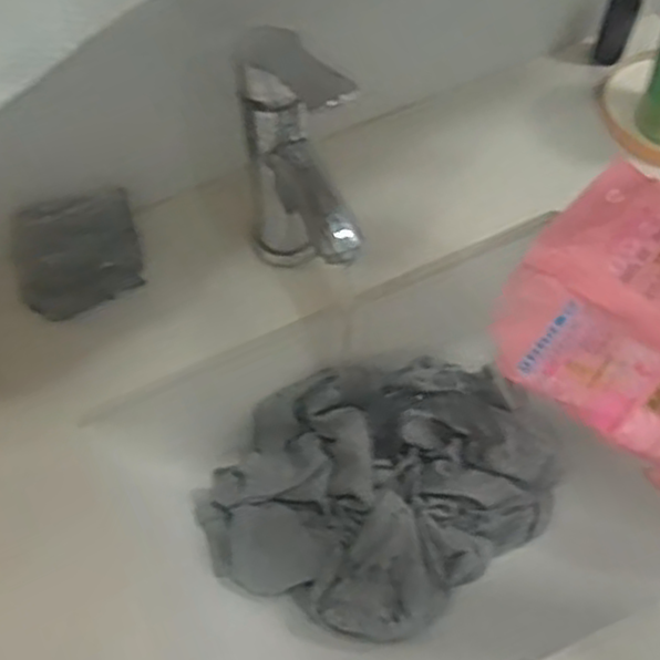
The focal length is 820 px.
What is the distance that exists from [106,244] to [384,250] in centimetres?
21.0

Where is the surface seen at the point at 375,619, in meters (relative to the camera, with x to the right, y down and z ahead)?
(0.032, 0.205, 0.574)

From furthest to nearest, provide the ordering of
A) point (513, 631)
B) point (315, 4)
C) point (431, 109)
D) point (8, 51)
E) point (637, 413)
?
point (431, 109)
point (315, 4)
point (513, 631)
point (637, 413)
point (8, 51)

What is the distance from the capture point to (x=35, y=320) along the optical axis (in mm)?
587

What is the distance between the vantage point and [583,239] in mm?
401

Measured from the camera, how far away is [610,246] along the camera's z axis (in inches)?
16.21

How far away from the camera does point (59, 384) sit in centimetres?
58.0

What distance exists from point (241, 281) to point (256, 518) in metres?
0.18

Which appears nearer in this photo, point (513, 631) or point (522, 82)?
point (513, 631)

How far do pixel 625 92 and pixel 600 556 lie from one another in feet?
1.23

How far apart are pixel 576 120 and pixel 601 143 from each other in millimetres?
28

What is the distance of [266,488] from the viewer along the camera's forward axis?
0.63 meters

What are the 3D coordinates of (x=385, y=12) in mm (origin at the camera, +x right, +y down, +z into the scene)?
(43, -243, 636)

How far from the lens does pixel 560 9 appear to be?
0.68 metres

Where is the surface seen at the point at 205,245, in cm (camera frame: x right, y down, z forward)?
(-9.5, -6.4, 62.3)

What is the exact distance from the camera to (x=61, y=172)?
1.955 feet

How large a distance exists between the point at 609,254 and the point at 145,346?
13.23 inches

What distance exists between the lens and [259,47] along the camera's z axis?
0.47 m

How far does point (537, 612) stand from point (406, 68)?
426 mm

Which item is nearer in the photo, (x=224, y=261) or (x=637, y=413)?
(x=637, y=413)

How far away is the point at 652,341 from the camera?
416 mm

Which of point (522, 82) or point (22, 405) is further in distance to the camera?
point (522, 82)

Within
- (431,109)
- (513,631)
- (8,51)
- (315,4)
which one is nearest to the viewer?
(8,51)
